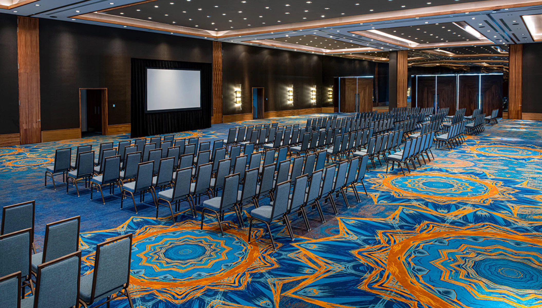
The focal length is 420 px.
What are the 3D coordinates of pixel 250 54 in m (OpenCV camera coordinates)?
(-1.16, -5.63, 23.55)

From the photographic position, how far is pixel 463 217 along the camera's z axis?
20.0 feet

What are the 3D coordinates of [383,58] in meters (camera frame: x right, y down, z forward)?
(7.69, -6.56, 28.72)

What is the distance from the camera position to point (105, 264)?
3.05m

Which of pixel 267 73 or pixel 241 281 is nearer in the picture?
pixel 241 281

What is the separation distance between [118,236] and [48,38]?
11.7 metres

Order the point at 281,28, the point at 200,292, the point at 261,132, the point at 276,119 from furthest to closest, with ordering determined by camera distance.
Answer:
the point at 276,119 → the point at 281,28 → the point at 261,132 → the point at 200,292

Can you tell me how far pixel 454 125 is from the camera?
13125mm

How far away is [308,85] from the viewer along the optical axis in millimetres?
28922

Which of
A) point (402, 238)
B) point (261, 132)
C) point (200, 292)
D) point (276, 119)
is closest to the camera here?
point (200, 292)

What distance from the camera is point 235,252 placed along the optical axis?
4.79 m

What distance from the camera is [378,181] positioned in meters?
8.49

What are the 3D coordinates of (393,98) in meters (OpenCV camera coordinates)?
(7.56, -3.41, 25.92)

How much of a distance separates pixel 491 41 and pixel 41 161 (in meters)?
20.4

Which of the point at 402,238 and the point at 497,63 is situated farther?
the point at 497,63

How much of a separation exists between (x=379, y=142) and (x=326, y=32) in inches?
372

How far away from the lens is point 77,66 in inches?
602

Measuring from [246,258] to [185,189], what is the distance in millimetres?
1802

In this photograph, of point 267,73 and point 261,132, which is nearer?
point 261,132

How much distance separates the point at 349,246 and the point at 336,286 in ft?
3.69

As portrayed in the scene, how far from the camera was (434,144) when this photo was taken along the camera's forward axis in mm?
14109

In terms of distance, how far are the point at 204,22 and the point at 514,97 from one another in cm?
1770

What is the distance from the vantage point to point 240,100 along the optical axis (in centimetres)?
2306
